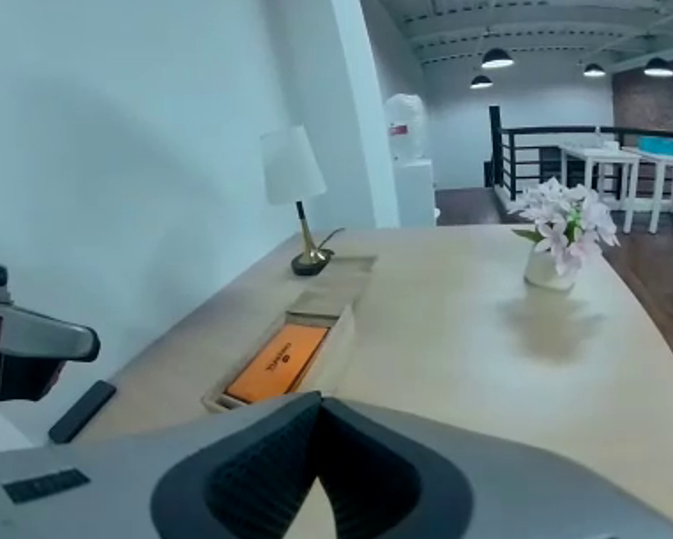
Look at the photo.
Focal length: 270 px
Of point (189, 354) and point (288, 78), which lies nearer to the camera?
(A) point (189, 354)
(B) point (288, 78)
(A) point (189, 354)
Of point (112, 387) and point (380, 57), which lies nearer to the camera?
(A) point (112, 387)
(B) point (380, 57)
(A) point (112, 387)
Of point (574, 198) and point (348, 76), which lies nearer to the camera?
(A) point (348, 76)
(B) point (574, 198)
(B) point (574, 198)
